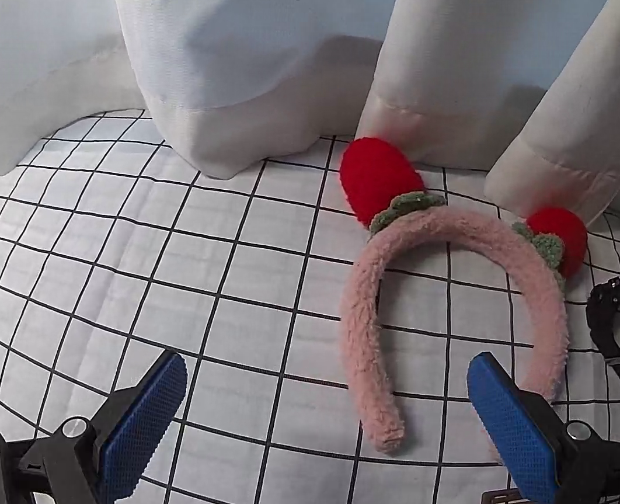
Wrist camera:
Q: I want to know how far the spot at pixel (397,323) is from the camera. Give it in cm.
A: 20.6 cm
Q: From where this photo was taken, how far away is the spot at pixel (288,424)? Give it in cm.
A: 17.3 cm
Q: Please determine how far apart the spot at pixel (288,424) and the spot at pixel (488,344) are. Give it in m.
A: 0.131 m
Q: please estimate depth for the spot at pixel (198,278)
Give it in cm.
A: 21.5 cm
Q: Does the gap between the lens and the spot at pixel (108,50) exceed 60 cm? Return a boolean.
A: false
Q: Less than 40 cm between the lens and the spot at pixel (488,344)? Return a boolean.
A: true
